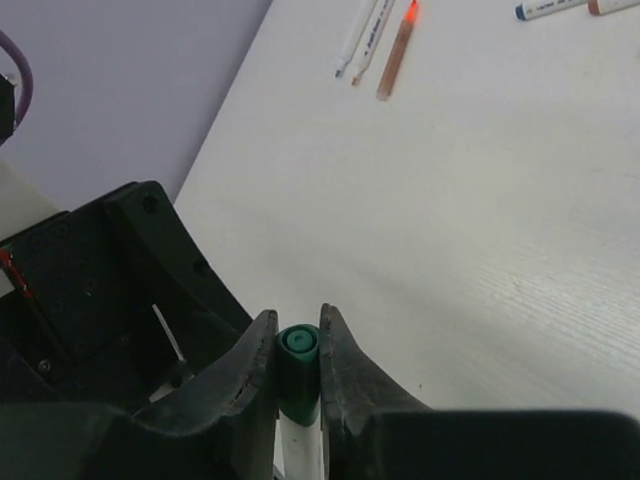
Which is the more distant of the spot at pixel (554,389) and the spot at pixel (485,244)?

The spot at pixel (485,244).

Can you tell how far the spot at pixel (313,171) is from the camera in centimeters? Round it.

50 centimeters.

how much farther is the spot at pixel (279,25) compared to the spot at pixel (360,319)
Use centimeters. Round it.

27 centimeters.

Depth reading at the spot at pixel (288,405) in centimeters? Round it.

13 centimeters.

What's the z-distance of the spot at pixel (188,163) from the camera in centimeters? Round it.

73 centimeters.

Kindly provide the distance between the spot at pixel (485,244) and the spot at pixel (313,171). Use centimeters. Round it.

22 centimeters.

